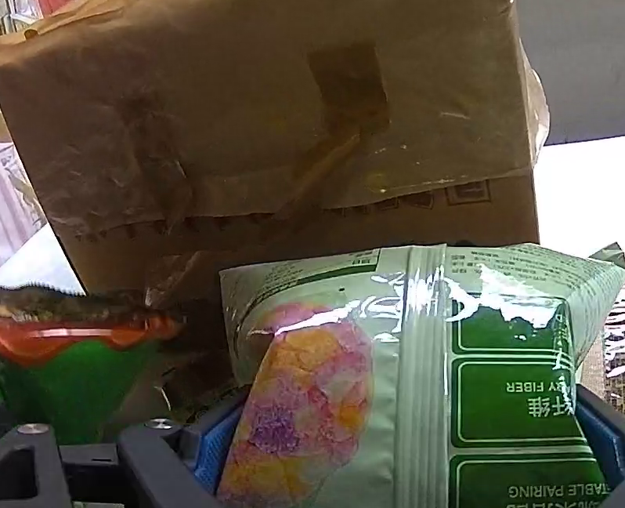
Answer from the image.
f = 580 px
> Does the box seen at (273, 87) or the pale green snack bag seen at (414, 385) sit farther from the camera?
the box
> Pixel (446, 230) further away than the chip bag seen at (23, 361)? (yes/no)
yes
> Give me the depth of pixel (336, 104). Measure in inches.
approx. 9.8 in
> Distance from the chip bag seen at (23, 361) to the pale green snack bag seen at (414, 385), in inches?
approx. 4.7 in
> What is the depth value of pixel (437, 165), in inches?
approx. 9.8 in
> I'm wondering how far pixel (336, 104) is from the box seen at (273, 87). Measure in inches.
approx. 1.2 in
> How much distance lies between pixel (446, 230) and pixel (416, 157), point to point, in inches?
approx. 1.6 in
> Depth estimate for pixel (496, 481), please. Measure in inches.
approx. 3.6 in
